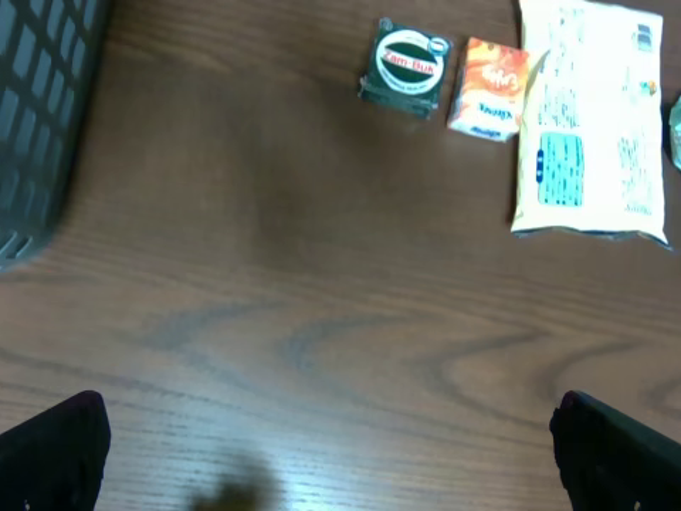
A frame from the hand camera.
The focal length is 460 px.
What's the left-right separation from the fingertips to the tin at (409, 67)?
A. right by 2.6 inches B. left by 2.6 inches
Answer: A.
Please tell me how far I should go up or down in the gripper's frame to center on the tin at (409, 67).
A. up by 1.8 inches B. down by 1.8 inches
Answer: A.
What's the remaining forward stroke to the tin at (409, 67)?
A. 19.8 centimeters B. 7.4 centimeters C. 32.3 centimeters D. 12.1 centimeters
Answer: C.
